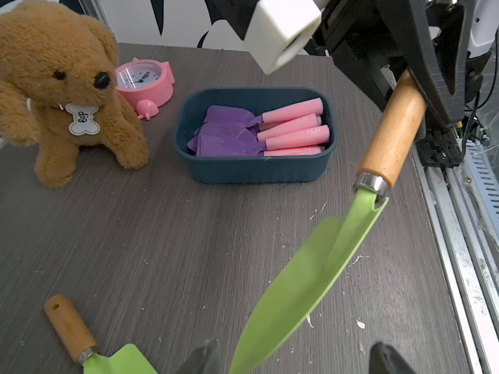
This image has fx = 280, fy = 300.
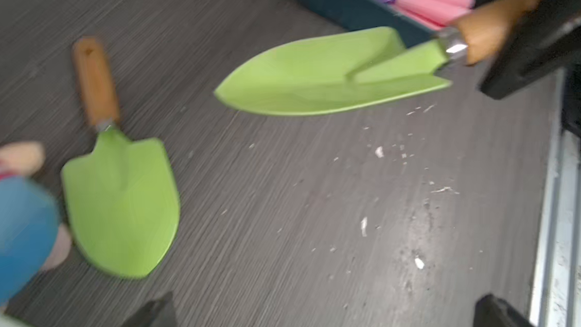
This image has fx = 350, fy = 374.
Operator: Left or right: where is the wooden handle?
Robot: left
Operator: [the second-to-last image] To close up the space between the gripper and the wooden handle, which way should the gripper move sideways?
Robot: right
